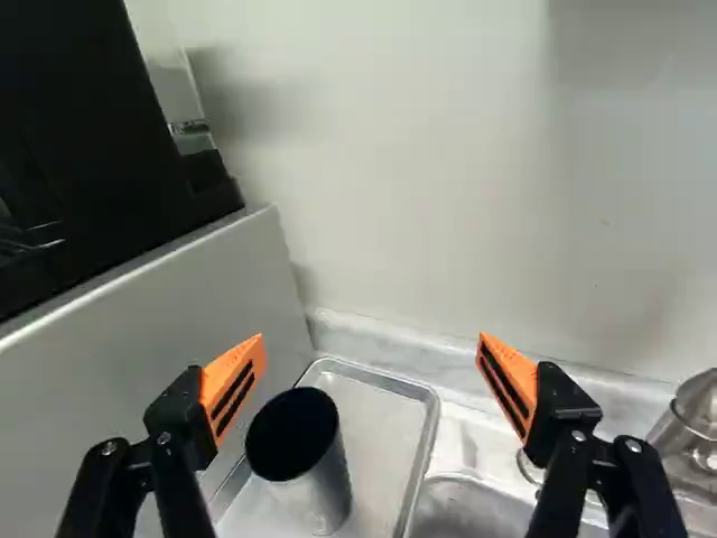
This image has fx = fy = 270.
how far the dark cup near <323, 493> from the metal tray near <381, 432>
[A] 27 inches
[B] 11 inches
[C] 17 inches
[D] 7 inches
D

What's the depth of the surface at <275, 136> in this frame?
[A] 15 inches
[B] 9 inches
A

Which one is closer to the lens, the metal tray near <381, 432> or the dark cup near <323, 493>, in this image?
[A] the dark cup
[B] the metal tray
A

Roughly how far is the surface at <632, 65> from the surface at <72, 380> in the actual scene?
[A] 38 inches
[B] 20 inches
B

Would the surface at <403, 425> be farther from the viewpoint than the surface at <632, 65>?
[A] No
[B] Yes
B

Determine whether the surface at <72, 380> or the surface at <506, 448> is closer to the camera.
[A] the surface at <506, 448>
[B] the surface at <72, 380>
B

